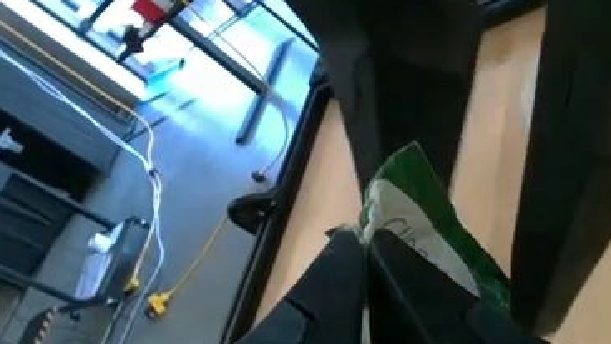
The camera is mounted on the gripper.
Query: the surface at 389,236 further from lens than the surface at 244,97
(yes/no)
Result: No
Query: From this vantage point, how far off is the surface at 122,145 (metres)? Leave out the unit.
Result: 4.51
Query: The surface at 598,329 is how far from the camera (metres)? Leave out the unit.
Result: 0.28
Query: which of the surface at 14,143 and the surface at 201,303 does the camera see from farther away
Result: surface at 14,143
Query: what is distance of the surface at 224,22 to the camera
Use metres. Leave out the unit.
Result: 3.64
